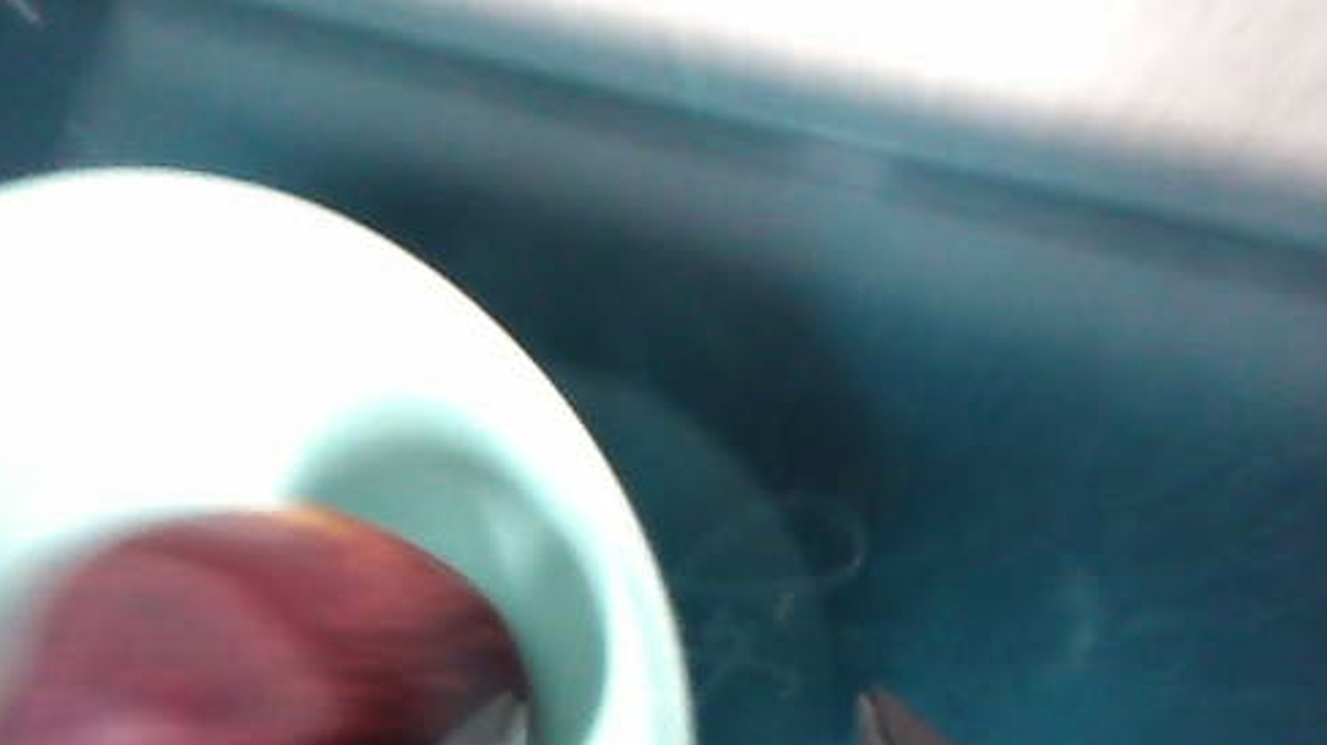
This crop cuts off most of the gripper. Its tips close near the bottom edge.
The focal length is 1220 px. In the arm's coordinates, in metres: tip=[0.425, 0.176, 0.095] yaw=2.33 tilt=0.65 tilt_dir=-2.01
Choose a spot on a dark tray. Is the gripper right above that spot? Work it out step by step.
Dark tray: pixel (1059, 444)
Where the gripper would land: (706, 736)
Error right in the picture: about 0.039 m
Error up in the picture: about 0.040 m
Picture right, in the arm's axes = (cos(yaw), sin(yaw)) = (cos(2.33), sin(2.33)) = (-0.688, 0.725)
Picture up, in the arm's axes = (-sin(yaw), cos(yaw)) = (-0.725, -0.688)
Move = error right * picture right + error up * picture up = 0.039 * (-0.688, 0.725) + 0.040 * (-0.725, -0.688) = (-0.056, 0.001) m
Target = tip + move = (0.425, 0.176) + (-0.056, 0.001) = (0.369, 0.177) m
Distance to move = sqrt((-0.056)^2 + 0.001^2) = 0.056 m
Lined up (within 0.02 m)? 0.056 >= 0.02, so no
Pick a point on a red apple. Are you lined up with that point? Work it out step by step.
Red apple: pixel (232, 675)
Where the gripper would land: (706, 736)
Error right in the picture: about -0.050 m
Error up in the picture: about 0.006 m
Picture right, in the arm's axes = (cos(yaw), sin(yaw)) = (cos(2.33), sin(2.33)) = (-0.688, 0.725)
Picture up, in the arm's axes = (-sin(yaw), cos(yaw)) = (-0.725, -0.688)
Move = error right * picture right + error up * picture up = -0.050 * (-0.688, 0.725) + 0.006 * (-0.725, -0.688) = (0.030, -0.040) m
Target = tip + move = (0.425, 0.176) + (0.030, -0.040) = (0.455, 0.136) m
Distance to move = sqrt(0.030^2 + (-0.040)^2) = 0.050 m
Lined up (within 0.02 m)? 0.050 >= 0.02, so no
